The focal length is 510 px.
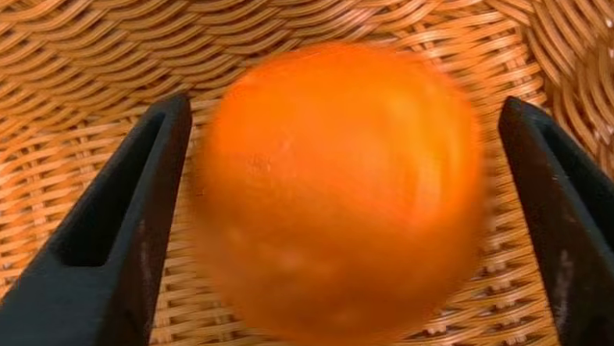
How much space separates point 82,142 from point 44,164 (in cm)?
1.9

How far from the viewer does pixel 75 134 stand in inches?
8.20

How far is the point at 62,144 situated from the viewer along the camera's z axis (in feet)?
0.686

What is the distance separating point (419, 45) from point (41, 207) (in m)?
0.164

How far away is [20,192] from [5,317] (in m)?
0.159

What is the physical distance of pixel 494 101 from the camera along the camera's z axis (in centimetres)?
18.0

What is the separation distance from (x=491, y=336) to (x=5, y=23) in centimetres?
18.2

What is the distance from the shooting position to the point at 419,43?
18.6cm

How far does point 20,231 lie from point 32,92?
0.061 m

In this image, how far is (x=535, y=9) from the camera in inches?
6.64

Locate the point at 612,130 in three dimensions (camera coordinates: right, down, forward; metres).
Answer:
(0.091, -0.013, 0.152)

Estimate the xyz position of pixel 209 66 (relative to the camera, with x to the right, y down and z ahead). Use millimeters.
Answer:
(-37, -41, 193)

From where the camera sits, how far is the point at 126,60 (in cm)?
17.8

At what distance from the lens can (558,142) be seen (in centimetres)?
11.2

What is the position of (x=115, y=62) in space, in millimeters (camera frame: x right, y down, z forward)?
(-68, -39, 178)

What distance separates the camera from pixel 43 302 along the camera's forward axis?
74 mm

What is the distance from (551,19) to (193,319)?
0.167 meters

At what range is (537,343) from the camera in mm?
172
